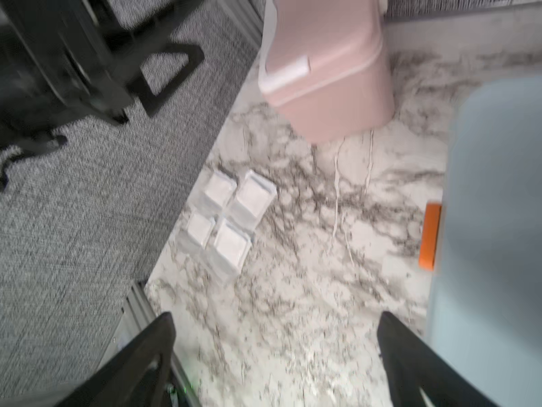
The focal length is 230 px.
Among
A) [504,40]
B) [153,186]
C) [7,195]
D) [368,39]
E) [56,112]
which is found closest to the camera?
[56,112]

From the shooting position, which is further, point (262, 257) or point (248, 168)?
point (248, 168)

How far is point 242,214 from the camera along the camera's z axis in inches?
18.73

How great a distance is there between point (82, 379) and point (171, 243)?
44.0 centimetres

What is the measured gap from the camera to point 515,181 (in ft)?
0.43

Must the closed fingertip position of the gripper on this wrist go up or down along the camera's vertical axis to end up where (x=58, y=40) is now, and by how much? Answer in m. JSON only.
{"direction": "up", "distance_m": 0.119}

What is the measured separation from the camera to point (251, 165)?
50.5 centimetres

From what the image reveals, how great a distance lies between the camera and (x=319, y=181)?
1.291ft

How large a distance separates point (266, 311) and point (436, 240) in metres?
0.29

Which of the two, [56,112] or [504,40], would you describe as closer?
[56,112]

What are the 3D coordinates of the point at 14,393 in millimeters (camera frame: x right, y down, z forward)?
(-586, 405, 544)

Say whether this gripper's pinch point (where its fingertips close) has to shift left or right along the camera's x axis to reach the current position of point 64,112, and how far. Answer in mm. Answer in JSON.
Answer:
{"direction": "left", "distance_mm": 125}

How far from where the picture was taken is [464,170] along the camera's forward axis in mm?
149

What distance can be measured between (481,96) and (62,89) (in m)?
0.26

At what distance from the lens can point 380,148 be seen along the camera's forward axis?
1.136 feet

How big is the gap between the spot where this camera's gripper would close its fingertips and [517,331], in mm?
128

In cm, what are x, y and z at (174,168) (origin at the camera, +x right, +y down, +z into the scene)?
(-26.0, -8.8, 61.7)

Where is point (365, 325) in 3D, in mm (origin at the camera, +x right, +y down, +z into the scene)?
(120, 145, 291)

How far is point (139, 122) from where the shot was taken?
530 millimetres

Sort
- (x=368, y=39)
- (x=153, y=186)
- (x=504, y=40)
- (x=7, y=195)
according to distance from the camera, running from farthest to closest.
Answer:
(x=153, y=186), (x=7, y=195), (x=504, y=40), (x=368, y=39)

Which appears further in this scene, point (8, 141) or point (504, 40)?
point (504, 40)

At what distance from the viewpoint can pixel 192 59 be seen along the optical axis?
20.3 cm

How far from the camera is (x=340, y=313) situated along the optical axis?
312mm

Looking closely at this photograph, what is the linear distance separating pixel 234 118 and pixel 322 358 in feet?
1.72

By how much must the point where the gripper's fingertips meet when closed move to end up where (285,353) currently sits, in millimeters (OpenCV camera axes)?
(19, 158, 245)

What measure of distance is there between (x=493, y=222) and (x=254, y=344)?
355mm

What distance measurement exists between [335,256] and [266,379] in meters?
0.20
